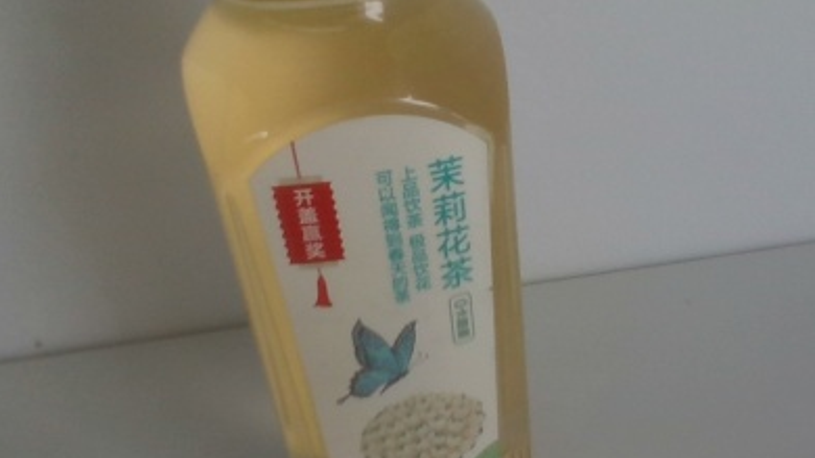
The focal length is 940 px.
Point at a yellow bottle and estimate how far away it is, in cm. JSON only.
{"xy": [381, 289], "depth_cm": 20.7}
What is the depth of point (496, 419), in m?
0.24
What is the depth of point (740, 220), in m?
0.35
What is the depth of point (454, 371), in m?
0.23
